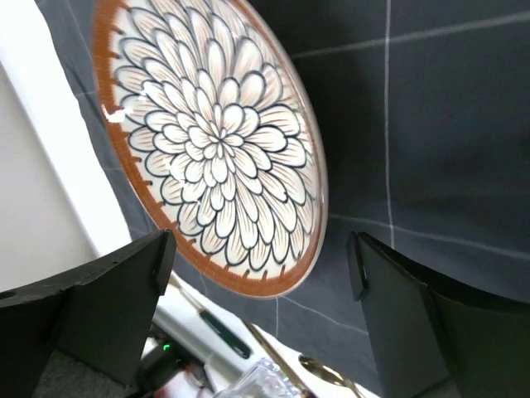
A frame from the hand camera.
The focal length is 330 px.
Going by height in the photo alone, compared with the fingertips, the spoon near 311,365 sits lower.
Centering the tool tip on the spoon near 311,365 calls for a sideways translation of 4 cm right.
